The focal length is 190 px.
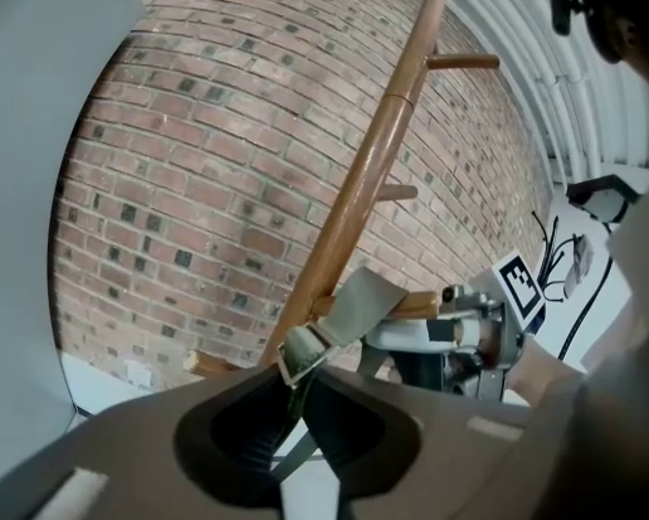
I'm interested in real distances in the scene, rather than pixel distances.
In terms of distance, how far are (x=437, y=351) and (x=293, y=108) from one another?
54.7 centimetres

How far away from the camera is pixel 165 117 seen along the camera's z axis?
0.299 meters

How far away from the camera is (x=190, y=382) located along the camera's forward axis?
1.564ft

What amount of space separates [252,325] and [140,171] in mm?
512

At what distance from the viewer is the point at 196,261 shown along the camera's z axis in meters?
0.410

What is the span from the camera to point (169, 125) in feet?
1.012

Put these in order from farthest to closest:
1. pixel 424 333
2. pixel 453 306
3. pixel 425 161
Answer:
1. pixel 425 161
2. pixel 453 306
3. pixel 424 333

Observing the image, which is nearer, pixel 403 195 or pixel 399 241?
pixel 403 195

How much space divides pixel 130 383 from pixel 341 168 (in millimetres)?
1023

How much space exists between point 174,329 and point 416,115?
0.999 m

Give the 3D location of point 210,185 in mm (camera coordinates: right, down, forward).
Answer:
(-261, -181, 383)

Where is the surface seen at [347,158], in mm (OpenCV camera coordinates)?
(67, -271, 481)

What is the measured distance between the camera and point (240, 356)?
517 mm

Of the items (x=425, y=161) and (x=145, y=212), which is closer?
(x=145, y=212)

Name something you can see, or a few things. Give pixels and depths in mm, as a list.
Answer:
- brick wall (208, 166): 371 mm

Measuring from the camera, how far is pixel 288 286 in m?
0.513

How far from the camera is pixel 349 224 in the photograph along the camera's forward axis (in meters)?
0.155

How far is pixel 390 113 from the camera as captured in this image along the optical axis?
150 mm
